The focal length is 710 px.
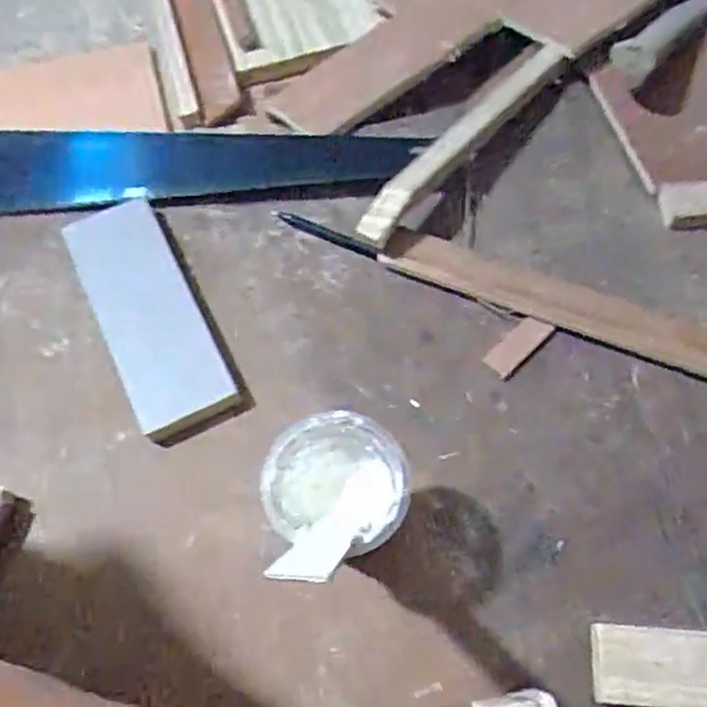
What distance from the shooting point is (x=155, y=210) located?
520mm

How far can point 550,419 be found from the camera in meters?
0.460

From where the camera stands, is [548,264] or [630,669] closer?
[630,669]

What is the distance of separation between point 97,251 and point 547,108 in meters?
0.348

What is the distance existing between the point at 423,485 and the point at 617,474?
0.120 metres

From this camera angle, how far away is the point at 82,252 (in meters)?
0.504

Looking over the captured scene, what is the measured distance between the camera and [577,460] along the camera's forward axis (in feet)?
1.470

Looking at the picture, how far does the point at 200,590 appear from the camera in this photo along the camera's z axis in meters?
0.416

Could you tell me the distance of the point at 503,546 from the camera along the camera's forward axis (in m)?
0.427

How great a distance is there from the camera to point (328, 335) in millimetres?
483

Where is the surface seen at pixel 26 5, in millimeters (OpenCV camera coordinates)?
(-352, -375, 770)

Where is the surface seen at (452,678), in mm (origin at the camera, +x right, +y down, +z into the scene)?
(55, 181, 399)

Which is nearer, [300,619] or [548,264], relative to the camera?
[300,619]

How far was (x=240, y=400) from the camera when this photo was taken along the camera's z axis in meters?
0.459

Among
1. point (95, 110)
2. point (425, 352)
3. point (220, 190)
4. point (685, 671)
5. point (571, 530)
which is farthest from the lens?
point (95, 110)

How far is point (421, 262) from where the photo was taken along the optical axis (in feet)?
1.623

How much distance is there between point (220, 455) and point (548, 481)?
20.5 cm

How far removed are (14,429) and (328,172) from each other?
280mm

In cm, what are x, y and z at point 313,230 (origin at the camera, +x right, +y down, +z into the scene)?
(-2.9, -8.8, 51.6)

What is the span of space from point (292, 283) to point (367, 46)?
0.722 ft

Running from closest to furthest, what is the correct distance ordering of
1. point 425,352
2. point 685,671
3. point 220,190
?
1. point 685,671
2. point 425,352
3. point 220,190

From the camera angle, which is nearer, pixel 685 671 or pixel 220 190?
pixel 685 671

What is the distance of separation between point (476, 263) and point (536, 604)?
224mm
